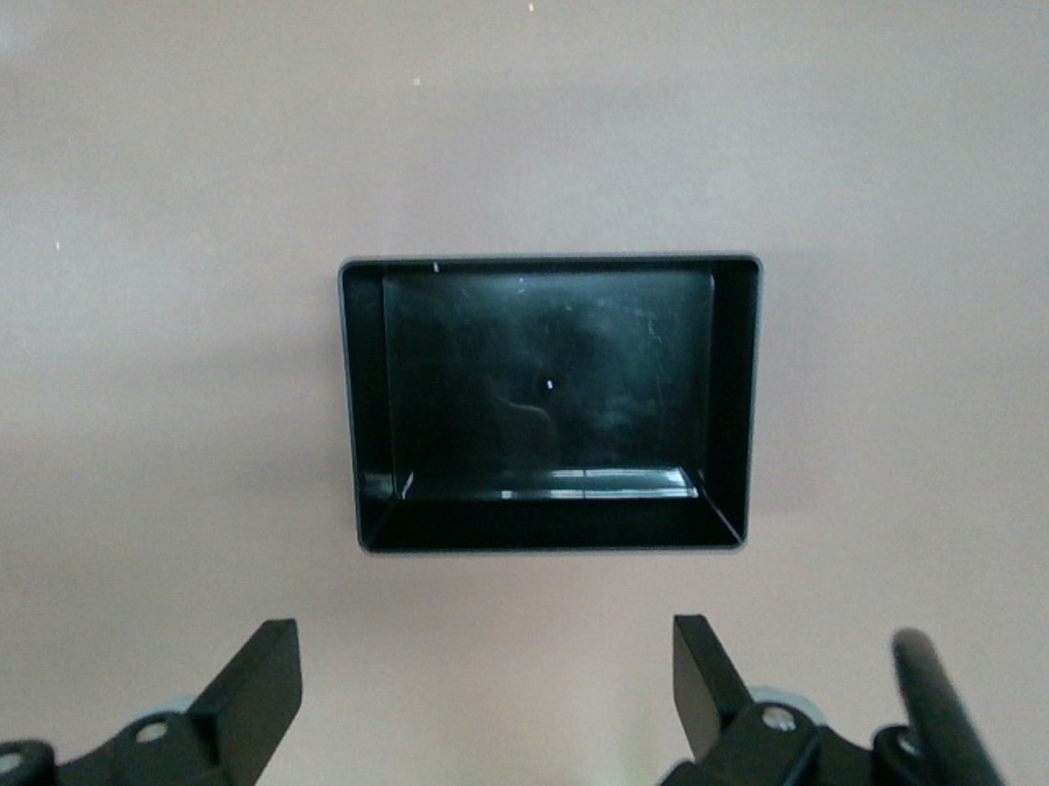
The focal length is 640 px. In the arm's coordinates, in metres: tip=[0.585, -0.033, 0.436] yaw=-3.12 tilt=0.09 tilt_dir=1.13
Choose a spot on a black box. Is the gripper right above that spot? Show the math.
Black box: at (549, 385)
Going straight down, the gripper lands at: (531, 366)
Offset right in the picture ≈ 0.017 m
Offset up in the picture ≈ -0.018 m
Picture right, in the arm's axes = (cos(yaw), sin(yaw)) = (cos(-3.12), sin(-3.12)) = (-1.000, -0.022)
Picture up, in the arm's axes = (-sin(yaw), cos(yaw)) = (0.022, -1.000)
Move = offset right * picture right + offset up * picture up = 0.017 * (-1.000, -0.022) + (-0.018) * (0.022, -1.000) = (-0.017, 0.018) m
Goal = tip + move = (0.585, -0.033) + (-0.017, 0.018) = (0.568, -0.015) m
Distance to move = sqrt((-0.017)^2 + 0.018^2) = 0.025 m
Lined up (within 0.02 m)? 0.025 >= 0.02, so no
